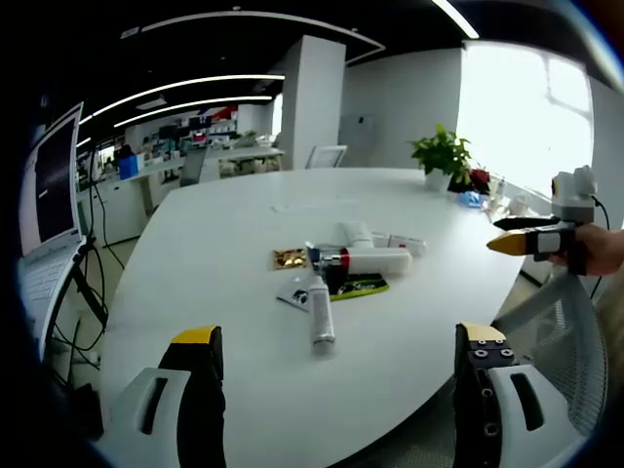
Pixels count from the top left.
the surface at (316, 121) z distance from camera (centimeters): 252.7
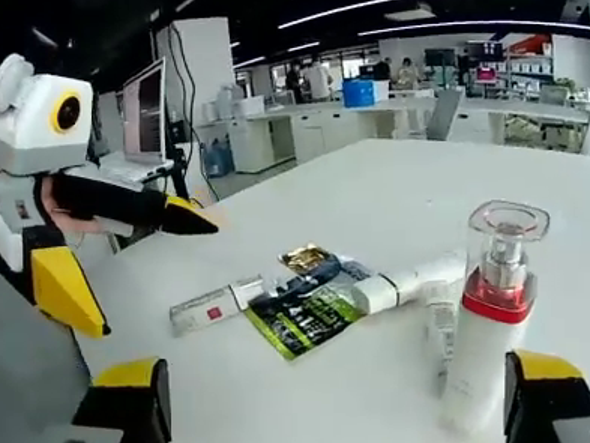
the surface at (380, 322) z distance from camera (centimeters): 30.3
